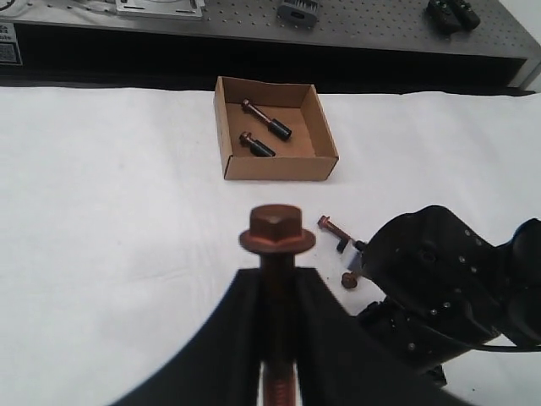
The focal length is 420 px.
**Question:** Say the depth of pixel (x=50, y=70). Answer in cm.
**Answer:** 61.6 centimeters.

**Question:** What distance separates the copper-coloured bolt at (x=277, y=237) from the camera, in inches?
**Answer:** 4.1 inches.

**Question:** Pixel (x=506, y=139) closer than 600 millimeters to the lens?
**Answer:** No.

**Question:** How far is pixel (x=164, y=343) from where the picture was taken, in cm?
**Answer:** 41.6 centimeters.

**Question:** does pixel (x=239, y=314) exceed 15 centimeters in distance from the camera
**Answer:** No.

